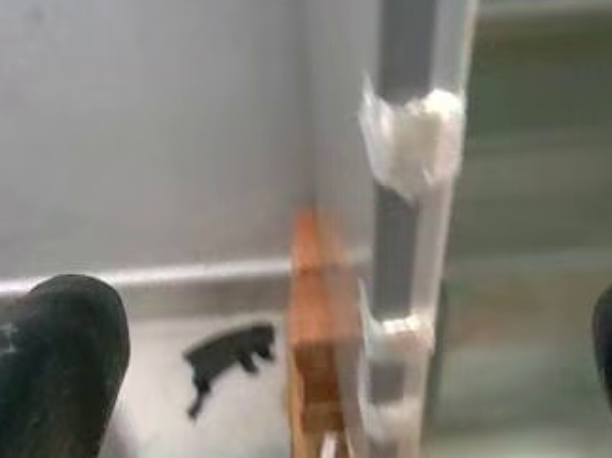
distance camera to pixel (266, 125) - 81.8 centimeters
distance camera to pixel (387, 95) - 26.9 centimeters
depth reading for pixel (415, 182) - 29.4 centimeters
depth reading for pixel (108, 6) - 71.1 centimeters
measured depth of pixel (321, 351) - 76.2 centimeters
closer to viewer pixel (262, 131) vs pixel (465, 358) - Pixel (465, 358)
